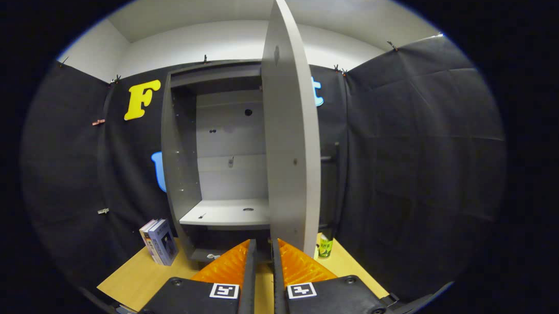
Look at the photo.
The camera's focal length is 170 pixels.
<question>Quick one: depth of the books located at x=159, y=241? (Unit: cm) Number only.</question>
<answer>49.8</answer>
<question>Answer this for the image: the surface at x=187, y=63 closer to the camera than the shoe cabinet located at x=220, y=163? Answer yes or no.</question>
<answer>no</answer>
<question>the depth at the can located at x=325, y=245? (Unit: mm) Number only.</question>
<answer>663</answer>
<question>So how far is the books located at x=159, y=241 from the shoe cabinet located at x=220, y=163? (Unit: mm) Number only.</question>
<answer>524</answer>
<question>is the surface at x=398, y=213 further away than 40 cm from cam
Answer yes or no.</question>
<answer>yes</answer>
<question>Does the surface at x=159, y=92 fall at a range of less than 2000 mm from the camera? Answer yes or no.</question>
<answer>yes</answer>
